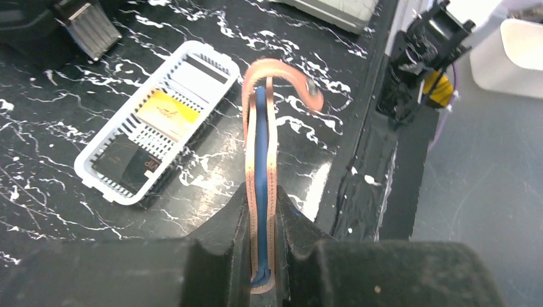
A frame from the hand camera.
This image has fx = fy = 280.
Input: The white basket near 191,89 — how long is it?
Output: About 27.4 cm, I think.
